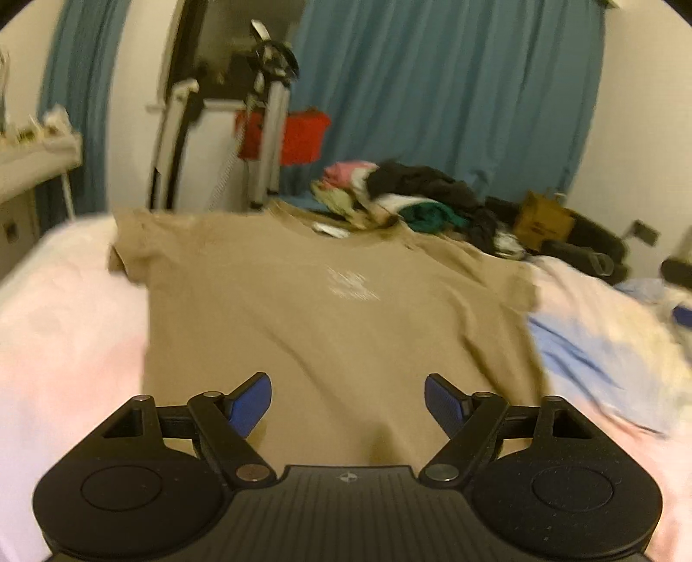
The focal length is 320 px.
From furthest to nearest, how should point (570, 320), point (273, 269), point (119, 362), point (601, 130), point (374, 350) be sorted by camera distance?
point (601, 130) > point (570, 320) > point (273, 269) > point (374, 350) > point (119, 362)

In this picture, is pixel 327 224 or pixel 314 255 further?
pixel 327 224

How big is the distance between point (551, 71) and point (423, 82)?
83.8 centimetres

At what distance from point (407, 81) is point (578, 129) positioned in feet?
3.762

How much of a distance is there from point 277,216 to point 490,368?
0.398 metres

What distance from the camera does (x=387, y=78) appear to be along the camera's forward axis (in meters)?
1.218

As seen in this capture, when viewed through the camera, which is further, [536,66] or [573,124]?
[573,124]

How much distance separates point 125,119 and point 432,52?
151.3cm

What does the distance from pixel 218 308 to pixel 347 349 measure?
138 mm

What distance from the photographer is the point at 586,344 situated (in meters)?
0.445

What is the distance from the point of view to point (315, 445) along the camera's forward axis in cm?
21.5

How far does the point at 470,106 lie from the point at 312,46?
31.31 inches

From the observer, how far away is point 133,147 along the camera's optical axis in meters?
1.183

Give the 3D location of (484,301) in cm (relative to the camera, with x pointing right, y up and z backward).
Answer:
(18.7, -0.3, -42.7)

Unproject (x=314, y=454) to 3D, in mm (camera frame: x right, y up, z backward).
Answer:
(-26, -110, -208)

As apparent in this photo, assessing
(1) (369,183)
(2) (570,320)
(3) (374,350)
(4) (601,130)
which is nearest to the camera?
(3) (374,350)

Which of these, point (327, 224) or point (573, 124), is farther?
point (573, 124)

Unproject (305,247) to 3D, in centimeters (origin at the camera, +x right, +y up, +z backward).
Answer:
(-6.4, 7.2, -44.8)

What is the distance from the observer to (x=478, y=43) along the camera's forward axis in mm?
1120

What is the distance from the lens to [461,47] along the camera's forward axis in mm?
1134

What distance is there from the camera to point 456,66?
1.194 metres

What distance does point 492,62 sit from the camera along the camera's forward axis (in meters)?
1.164

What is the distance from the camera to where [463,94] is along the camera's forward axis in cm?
128.1
